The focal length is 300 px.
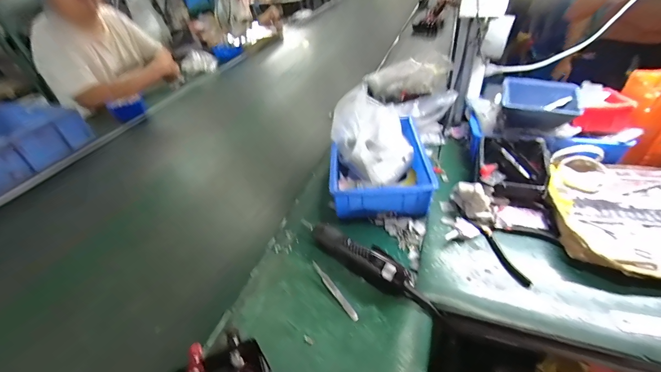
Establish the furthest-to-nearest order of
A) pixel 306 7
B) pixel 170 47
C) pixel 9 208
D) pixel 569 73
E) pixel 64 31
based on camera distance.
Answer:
1. pixel 306 7
2. pixel 170 47
3. pixel 569 73
4. pixel 64 31
5. pixel 9 208

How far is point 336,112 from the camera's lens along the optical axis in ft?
2.29

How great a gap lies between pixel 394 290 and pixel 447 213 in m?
0.22

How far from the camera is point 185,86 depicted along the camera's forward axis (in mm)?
1391

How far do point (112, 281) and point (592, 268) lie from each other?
127.9 centimetres

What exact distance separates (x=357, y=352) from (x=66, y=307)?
94.4 centimetres

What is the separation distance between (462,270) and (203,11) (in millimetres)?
2196

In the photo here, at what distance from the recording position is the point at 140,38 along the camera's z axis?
1.46m

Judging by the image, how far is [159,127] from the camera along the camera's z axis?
1331mm

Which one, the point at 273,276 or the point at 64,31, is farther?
the point at 64,31

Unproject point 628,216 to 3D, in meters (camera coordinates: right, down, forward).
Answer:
(0.503, 0.052, 0.504)

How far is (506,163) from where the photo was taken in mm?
574

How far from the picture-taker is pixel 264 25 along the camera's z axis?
1.95 m

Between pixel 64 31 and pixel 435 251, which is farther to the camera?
pixel 64 31

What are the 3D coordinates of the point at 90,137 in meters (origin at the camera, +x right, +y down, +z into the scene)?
(-0.808, -0.163, 1.006)

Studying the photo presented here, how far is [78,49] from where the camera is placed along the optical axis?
1.21 m

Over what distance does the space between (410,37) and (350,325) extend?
166.0 centimetres

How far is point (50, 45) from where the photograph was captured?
1.17 metres

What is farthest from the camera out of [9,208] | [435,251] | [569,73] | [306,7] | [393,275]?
[306,7]

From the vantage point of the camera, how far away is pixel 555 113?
0.57 metres

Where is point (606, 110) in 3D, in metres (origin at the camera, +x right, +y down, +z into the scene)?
(0.517, -0.141, 0.558)

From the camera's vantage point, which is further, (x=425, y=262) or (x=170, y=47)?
(x=170, y=47)

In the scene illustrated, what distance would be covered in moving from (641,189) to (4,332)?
1.45 metres
